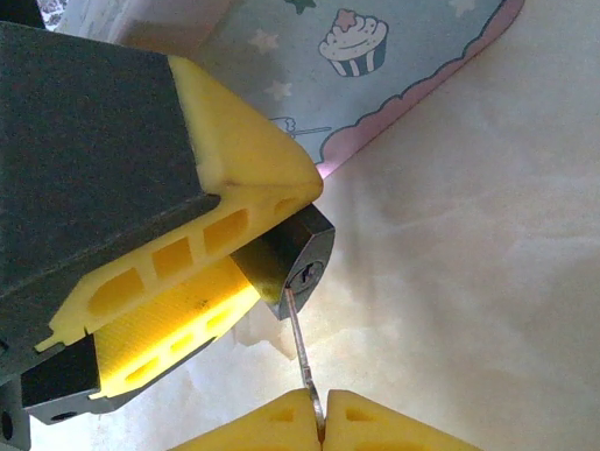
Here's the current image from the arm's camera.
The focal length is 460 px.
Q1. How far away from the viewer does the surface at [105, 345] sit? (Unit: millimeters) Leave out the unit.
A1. 102

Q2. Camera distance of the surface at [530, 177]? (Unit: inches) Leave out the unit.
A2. 4

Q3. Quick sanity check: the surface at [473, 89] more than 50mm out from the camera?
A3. Yes.

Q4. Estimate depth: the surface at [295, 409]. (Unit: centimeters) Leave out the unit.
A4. 8

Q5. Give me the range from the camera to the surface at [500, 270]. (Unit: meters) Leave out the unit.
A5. 0.10

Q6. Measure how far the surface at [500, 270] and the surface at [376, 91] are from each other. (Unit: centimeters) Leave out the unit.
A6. 6

